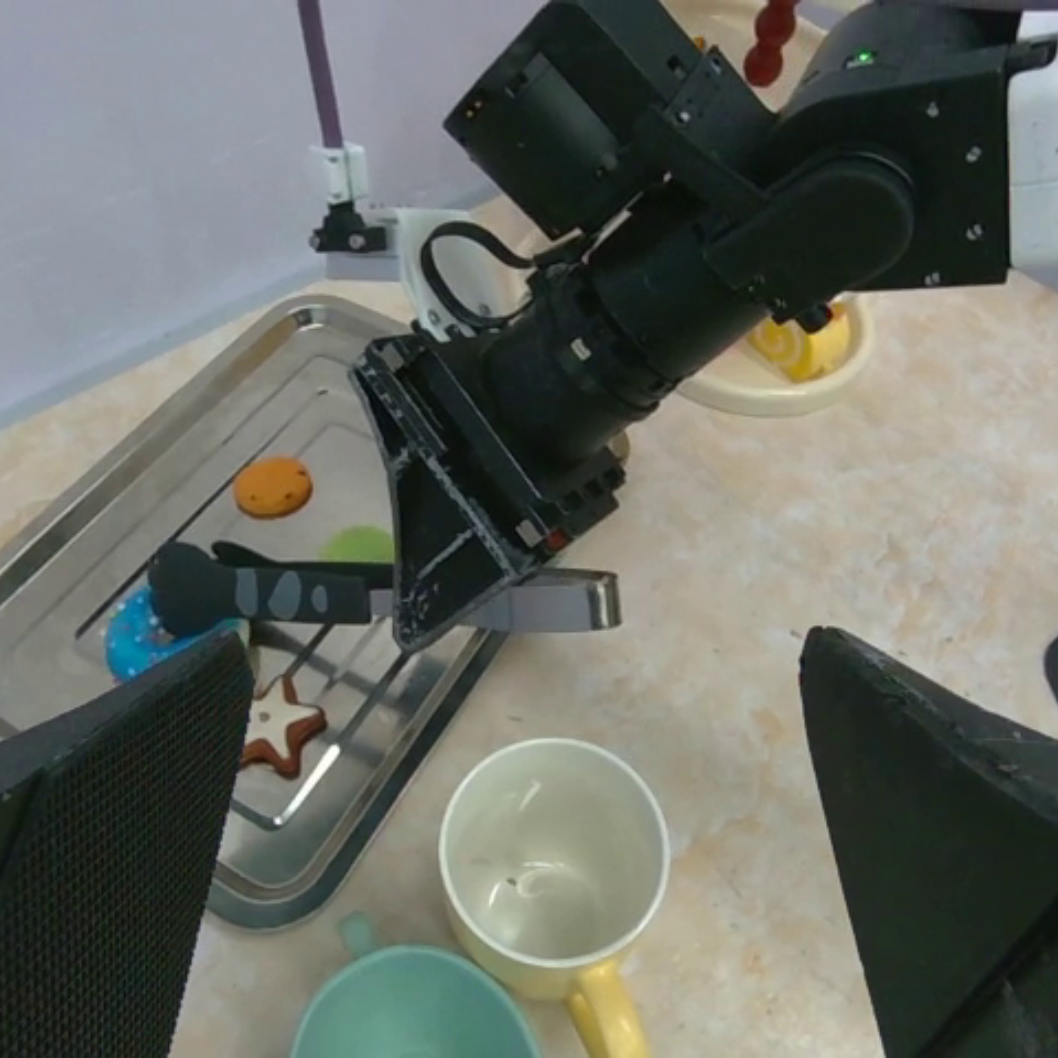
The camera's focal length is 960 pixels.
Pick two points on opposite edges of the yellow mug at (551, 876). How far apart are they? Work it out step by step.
Physical size ~ 9.0 cm
Edges: (538, 1000), (566, 739)
Size in the image = sqrt((566 - 538)**2 + (1000 - 739)**2) = 262 px
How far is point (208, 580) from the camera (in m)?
0.438
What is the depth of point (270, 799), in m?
0.440
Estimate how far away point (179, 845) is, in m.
0.118
